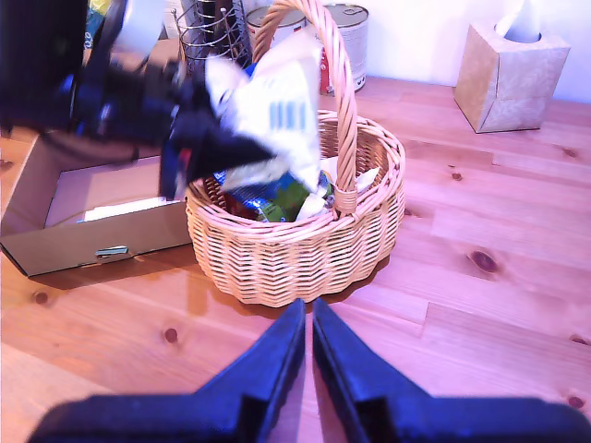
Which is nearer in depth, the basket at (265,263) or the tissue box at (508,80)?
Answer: The basket
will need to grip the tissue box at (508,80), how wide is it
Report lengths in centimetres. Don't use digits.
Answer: Fourteen centimetres
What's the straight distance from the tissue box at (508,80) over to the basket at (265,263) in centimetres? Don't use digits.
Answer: Forty-four centimetres
